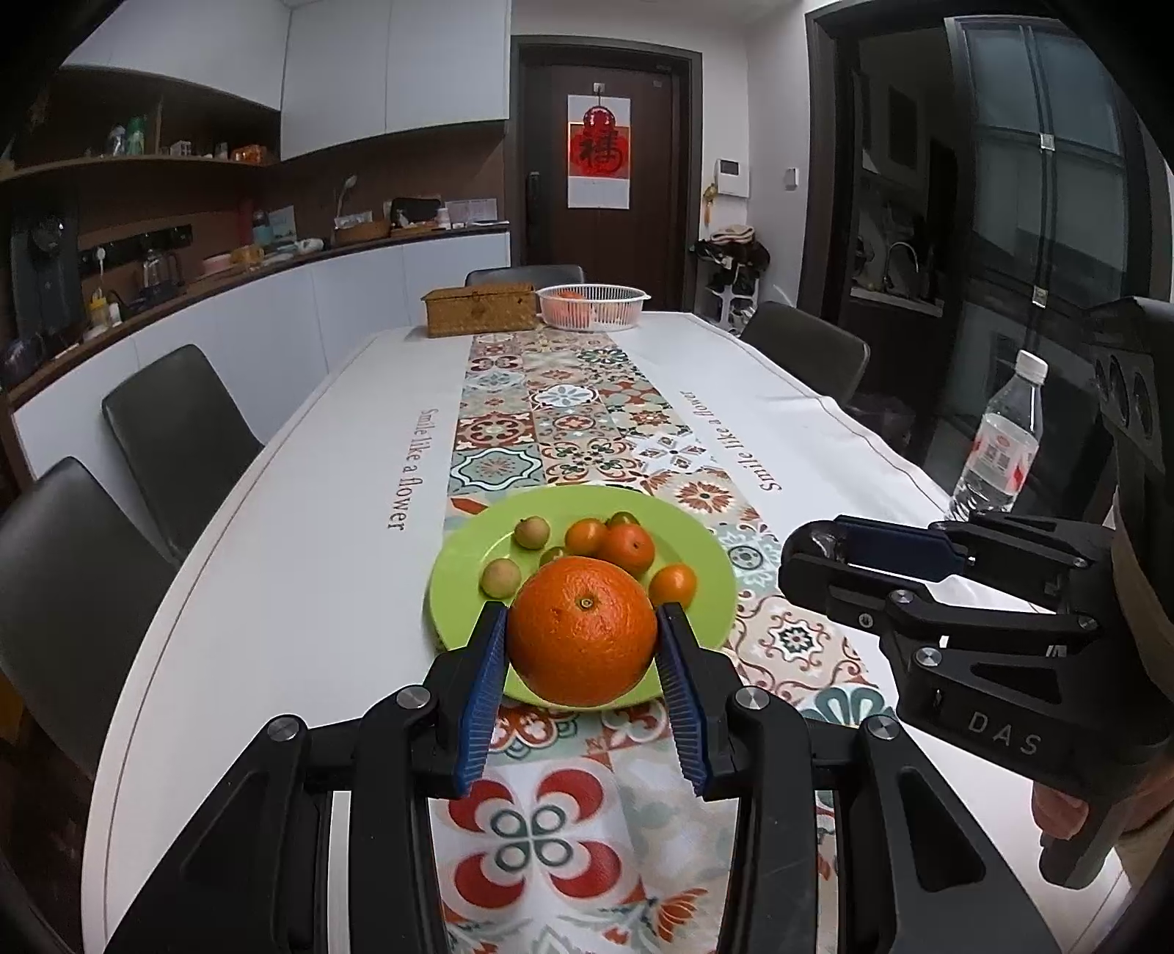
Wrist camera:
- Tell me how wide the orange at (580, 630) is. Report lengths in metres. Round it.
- 0.04 metres
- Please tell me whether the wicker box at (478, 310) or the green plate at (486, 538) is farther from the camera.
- the wicker box
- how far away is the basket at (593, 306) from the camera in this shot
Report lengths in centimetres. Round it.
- 92 centimetres
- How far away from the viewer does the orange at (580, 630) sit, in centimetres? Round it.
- 9 centimetres
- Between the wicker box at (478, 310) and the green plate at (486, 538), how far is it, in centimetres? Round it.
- 75 centimetres
